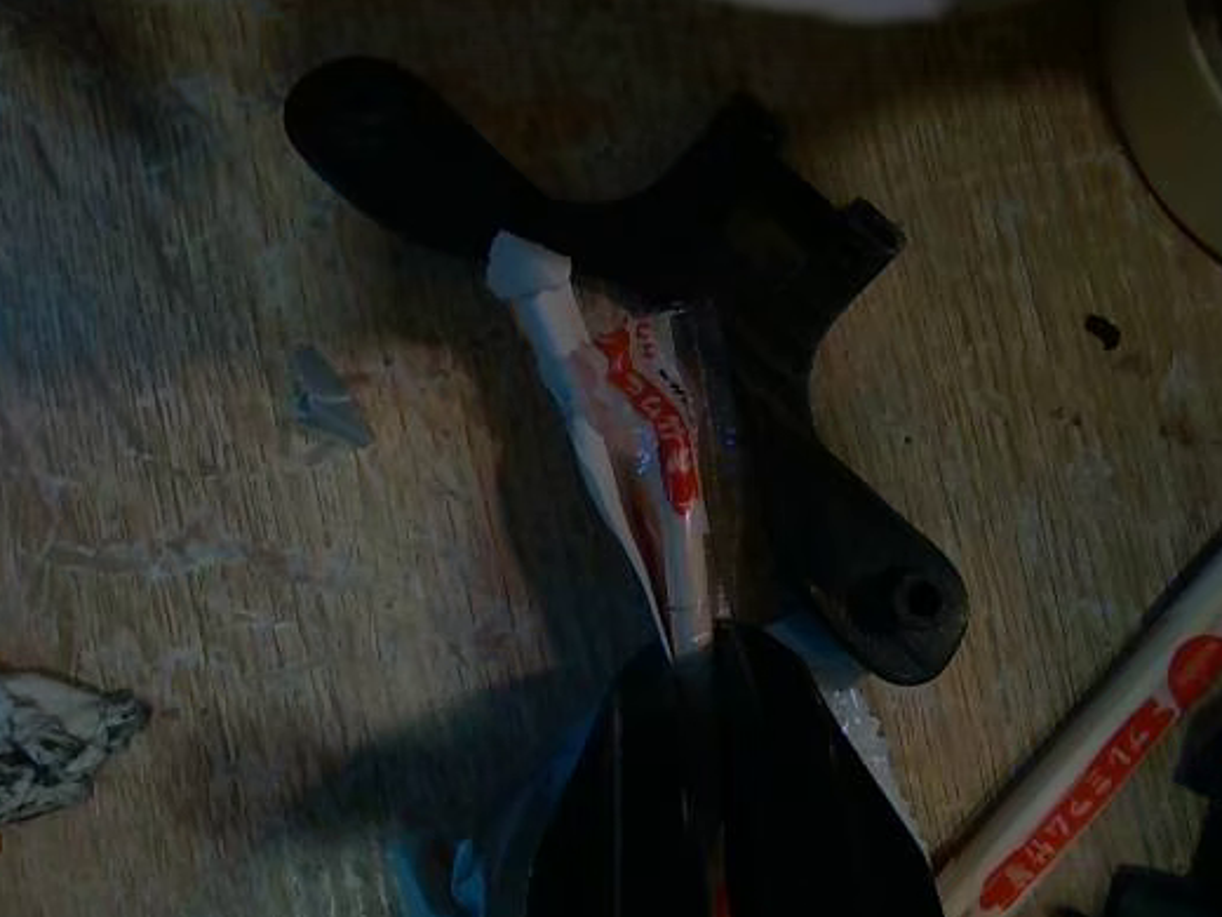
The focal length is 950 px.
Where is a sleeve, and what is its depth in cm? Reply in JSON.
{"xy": [1140, 727], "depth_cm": 14.8}
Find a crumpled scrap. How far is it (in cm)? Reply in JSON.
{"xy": [12, 737], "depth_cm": 13.5}
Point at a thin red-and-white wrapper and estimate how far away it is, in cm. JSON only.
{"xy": [628, 433], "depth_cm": 10.1}
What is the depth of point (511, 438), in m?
0.15
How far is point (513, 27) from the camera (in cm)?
15.5
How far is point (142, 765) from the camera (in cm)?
14.3
